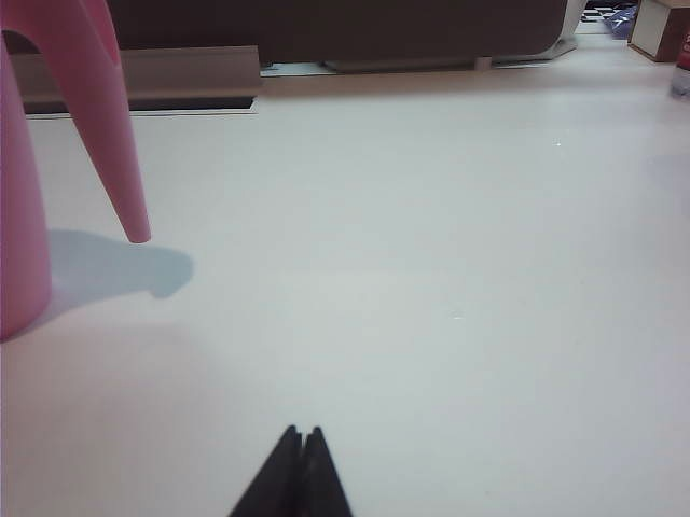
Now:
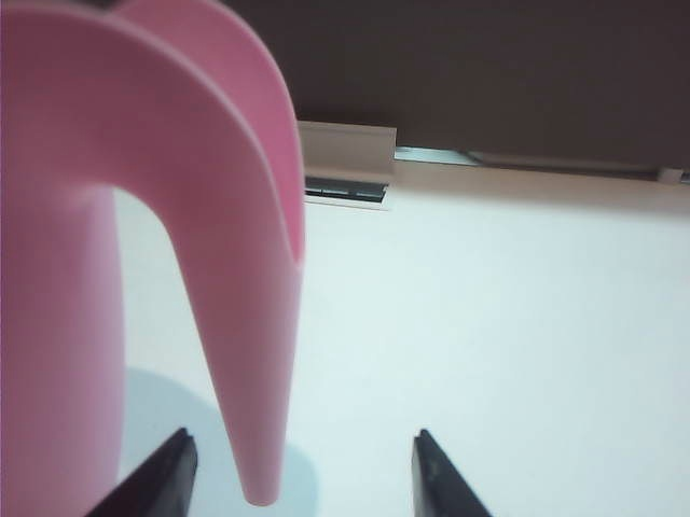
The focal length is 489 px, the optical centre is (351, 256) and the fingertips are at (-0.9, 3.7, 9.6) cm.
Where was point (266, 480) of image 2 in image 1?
[135, 219]
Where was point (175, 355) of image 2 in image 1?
[85, 214]
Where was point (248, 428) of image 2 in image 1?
[112, 165]
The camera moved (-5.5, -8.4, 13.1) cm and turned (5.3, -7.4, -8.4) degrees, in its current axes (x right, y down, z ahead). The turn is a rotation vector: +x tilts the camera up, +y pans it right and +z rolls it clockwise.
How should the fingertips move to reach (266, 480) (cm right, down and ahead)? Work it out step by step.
In image 1: (135, 219)
Lens distortion: small
Corrected for the turn = (135, 219) rotated by (-5.3, 7.4, 8.4) degrees = (212, 240)
Shift in y = 240 − 480 = -240 px
Pixels from centre = 240 − 256 = -16 px
Depth = (focal length × move down − pixels from centre × move ahead) ÷ shift = (489 × (-8.4) − (-16) × 13.1) ÷ (-240) = (-4107.6 − (-209.6)) ÷ (-240) = -3898 ÷ (-240) = 16.2 cm
Right of the camera = (x − centre x) × depth ÷ focal length = (266 − 351) × 16.2 ÷ 489 = -2.8 cm
Down from the camera = (y − centre y) × depth ÷ focal length = (480 − 256) × 16.2 ÷ 489 = 7.4 cm
Offset = (right, down, depth) − fingertips = (-2.8, 7.4, 16.2) − (-0.9, 3.7, 9.6) = (-1.9, 3.7, 6.6) cm
Would the fingertips close on that exact spot? no
